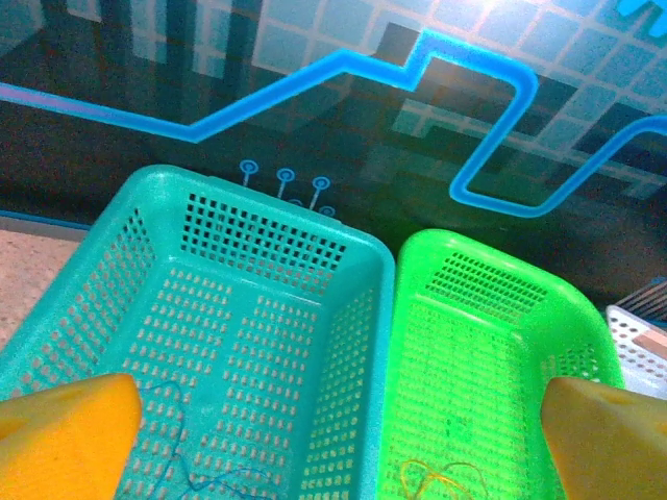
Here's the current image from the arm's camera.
Q1. For this image, is the camera closer to the point at column 253, row 155 or not, when compared with the green basket located at column 490, row 281? Yes or no?
A1. Yes.

Q2. how much deeper in the frame is the point at column 494, row 394 than the teal basket located at column 261, row 208
A2. 75mm.

Q3. Quick one: depth of the point at column 132, row 300?
A3. 394mm.

Q4. Which is farther from the spot the photo was taken from, the point at column 357, row 96 or the point at column 416, row 343?
A4. The point at column 416, row 343.

